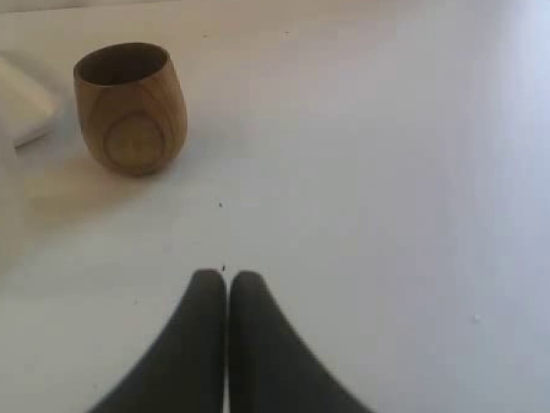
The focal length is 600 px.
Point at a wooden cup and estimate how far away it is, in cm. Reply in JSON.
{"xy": [131, 112], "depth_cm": 42.3}
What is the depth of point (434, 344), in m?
0.312
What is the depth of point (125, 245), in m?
0.405
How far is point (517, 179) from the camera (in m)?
0.414
